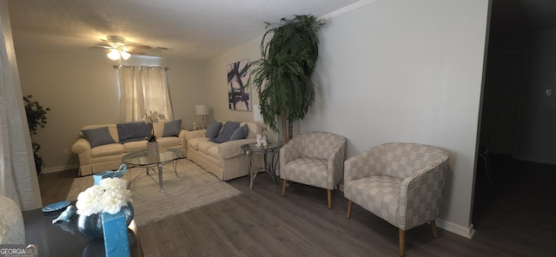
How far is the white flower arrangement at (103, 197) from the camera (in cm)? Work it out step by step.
Opposite edges: (76, 198), (131, 194)
Real size ~ 20.9 cm
Size in the image = sqrt((131 - 76)**2 + (198 - 194)**2) = 55 px
Focal length ~ 230 px
Depth = focal length * real size / size in the image = 230 * 20.9 / 55 = 87.4 cm
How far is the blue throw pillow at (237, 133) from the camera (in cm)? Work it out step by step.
Opposite edges: (229, 140), (248, 126)
Real size ~ 40.0 cm
Size in the image = sqrt((248 - 229)**2 + (140 - 126)**2) = 24 px
Depth = focal length * real size / size in the image = 230 * 40.0 / 24 = 383.3 cm
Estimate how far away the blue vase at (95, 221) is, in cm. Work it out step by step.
Opposite edges: (77, 229), (134, 214)
Real size ~ 22.7 cm
Size in the image = sqrt((134 - 77)**2 + (229 - 214)**2) = 59 px
Depth = focal length * real size / size in the image = 230 * 22.7 / 59 = 88.5 cm
